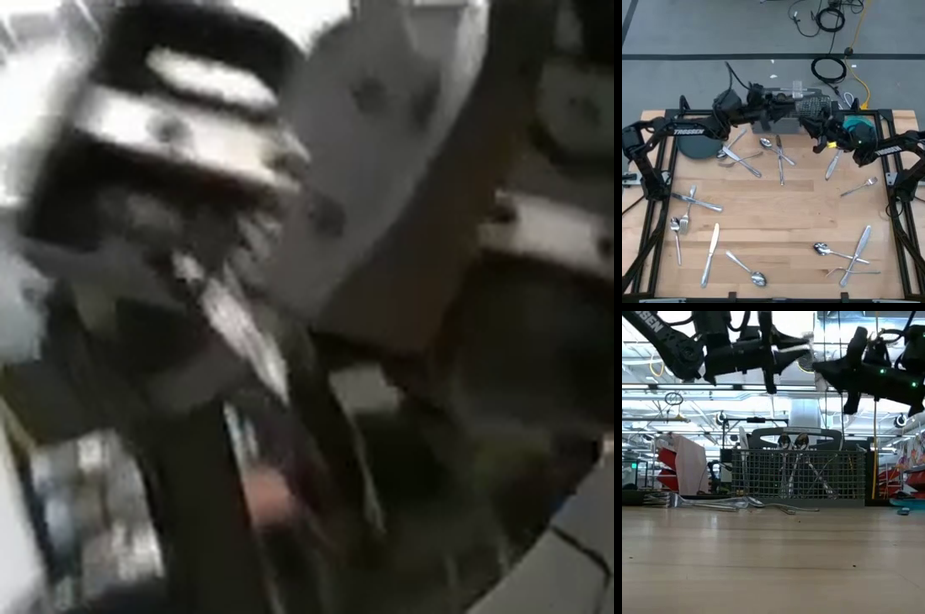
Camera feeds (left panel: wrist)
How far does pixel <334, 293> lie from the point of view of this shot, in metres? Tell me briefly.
Estimated at 0.174 meters.
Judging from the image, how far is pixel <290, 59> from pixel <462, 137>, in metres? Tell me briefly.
Somewhere around 0.070 meters.
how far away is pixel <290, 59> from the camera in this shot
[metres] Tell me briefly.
Estimated at 0.214 meters.
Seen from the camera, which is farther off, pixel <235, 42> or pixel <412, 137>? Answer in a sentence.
Pixel <235, 42> is the more distant one.
